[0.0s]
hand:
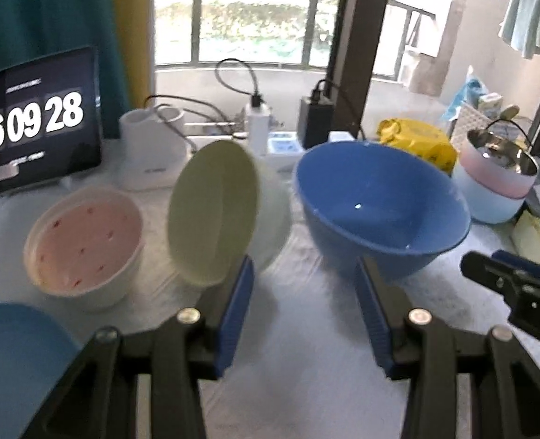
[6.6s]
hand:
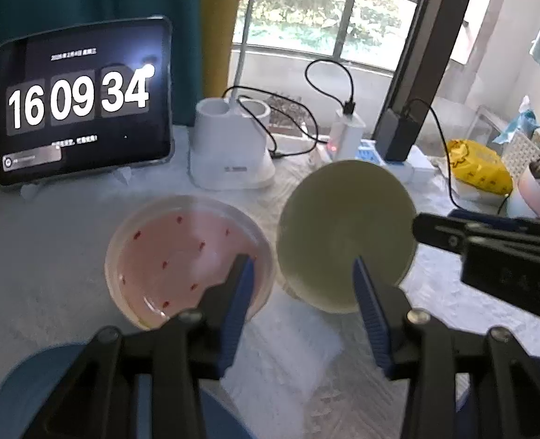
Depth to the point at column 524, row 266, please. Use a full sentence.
The depth of the point at column 524, row 266 is 6.3 cm.
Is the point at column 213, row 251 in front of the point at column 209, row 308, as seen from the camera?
no
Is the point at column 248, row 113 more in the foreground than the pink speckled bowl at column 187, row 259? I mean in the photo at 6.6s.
no
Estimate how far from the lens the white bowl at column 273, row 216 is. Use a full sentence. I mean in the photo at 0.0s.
From where the picture was taken, the white bowl at column 273, row 216 is about 20.0 cm away.
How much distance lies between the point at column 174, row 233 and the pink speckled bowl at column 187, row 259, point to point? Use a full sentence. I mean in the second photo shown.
The distance of the point at column 174, row 233 from the pink speckled bowl at column 187, row 259 is about 2.6 cm.
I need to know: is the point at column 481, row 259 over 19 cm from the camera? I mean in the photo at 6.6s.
no
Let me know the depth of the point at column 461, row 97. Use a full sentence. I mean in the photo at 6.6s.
The point at column 461, row 97 sits 175.2 cm from the camera.
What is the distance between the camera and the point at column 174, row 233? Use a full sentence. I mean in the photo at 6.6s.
The camera is separated from the point at column 174, row 233 by 23.4 cm.
